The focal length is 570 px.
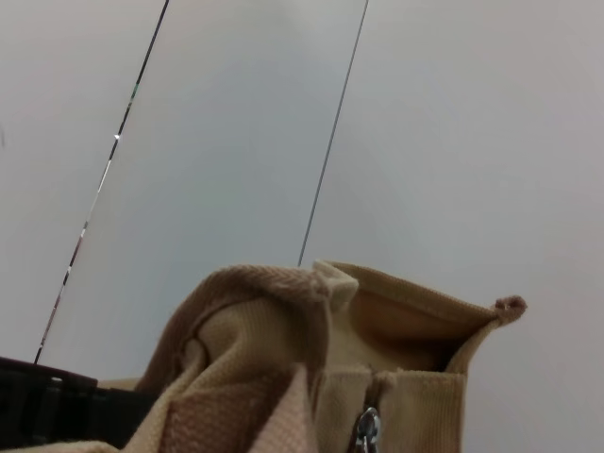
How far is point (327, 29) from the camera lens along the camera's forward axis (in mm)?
744

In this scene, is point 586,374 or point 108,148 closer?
point 586,374

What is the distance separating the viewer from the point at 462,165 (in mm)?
600

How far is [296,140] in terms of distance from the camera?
27.95 inches

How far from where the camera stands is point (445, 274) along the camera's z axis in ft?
1.865

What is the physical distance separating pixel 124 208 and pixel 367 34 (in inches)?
15.65

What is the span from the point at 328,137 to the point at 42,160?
37.8cm

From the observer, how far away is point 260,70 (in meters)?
0.771

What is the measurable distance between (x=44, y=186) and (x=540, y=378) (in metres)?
0.633

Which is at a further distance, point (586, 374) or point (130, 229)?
point (130, 229)

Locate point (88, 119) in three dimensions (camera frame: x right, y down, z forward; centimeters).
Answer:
(-30.5, -15.0, 79.8)

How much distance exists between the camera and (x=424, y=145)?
0.628 m

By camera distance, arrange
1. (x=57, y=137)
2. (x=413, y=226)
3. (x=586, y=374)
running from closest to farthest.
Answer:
(x=586, y=374), (x=413, y=226), (x=57, y=137)

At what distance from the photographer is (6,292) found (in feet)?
2.386

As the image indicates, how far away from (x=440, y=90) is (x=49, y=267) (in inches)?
21.54

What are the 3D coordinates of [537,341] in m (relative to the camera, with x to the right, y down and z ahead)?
(0.204, 0.101, 0.513)

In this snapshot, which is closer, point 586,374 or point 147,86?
point 586,374

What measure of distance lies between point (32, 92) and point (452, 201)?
1.776ft

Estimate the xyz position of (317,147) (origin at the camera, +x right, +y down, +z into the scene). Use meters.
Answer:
(0.011, -0.098, 0.694)

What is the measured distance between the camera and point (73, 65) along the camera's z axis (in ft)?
2.545

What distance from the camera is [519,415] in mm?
500

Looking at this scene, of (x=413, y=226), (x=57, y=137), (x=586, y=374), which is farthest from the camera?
(x=57, y=137)

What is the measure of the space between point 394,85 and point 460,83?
7.8cm
